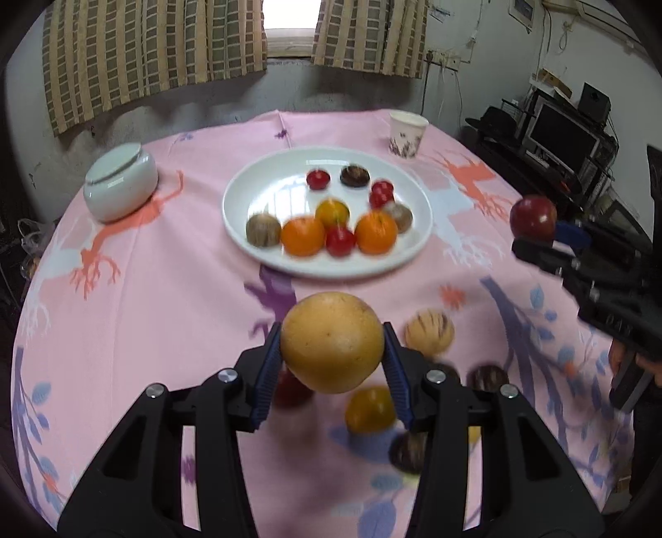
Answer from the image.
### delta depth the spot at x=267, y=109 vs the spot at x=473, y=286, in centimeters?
about 60.0 centimeters

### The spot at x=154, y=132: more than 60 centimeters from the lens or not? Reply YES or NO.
YES

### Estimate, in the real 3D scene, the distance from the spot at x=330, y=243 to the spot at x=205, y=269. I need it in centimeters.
about 13.0 centimeters

